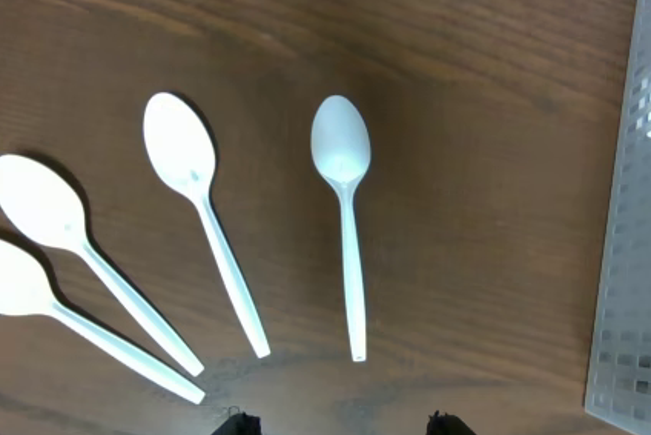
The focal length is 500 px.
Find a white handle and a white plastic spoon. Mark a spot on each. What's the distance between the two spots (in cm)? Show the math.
White handle: pixel (135, 303), depth ≈ 29.6 cm
White plastic spoon: pixel (39, 200), depth ≈ 29.4 cm
Difference in the image plane ≈ 8.3 cm
Depth difference = 29.6 - 29.4 = 0.2 cm
Total distance = sqrt(difference in the image plane^2 + depth difference^2) = sqrt(8.3^2 + 0.2^2) = 8.3 cm
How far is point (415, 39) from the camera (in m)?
0.333
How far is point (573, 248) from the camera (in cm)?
32.6
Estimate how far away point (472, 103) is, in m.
0.331
